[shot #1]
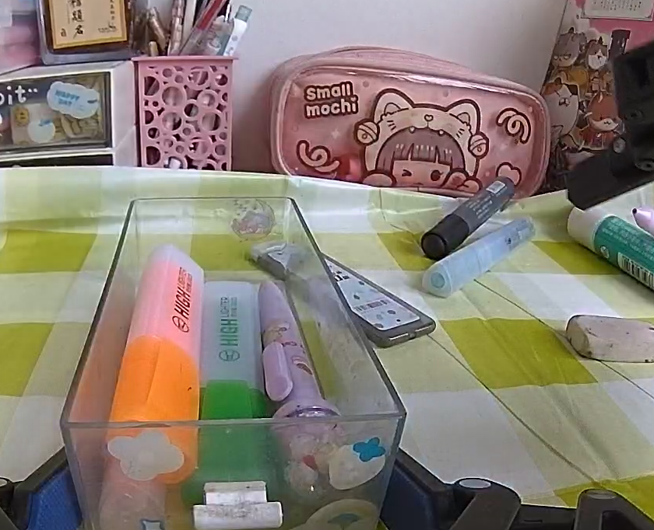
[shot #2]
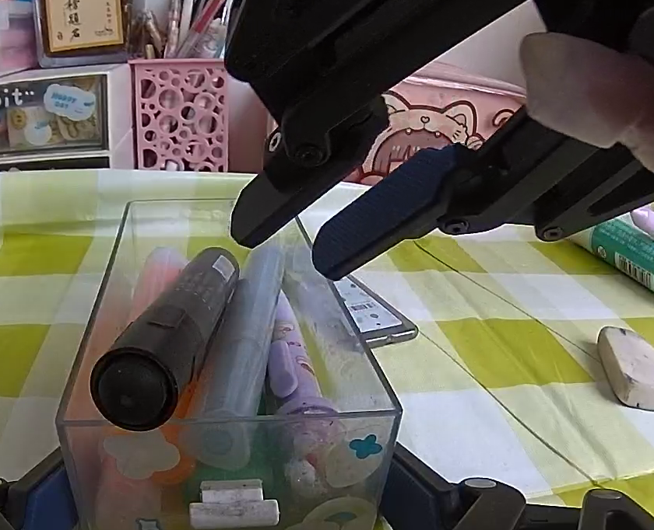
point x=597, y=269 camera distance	13in
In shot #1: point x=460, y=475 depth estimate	6in
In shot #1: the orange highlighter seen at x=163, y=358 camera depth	6in
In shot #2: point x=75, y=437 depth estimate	4in
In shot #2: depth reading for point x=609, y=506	3in
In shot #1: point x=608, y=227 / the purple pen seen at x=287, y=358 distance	11in
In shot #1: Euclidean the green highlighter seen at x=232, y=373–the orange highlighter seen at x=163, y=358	1in
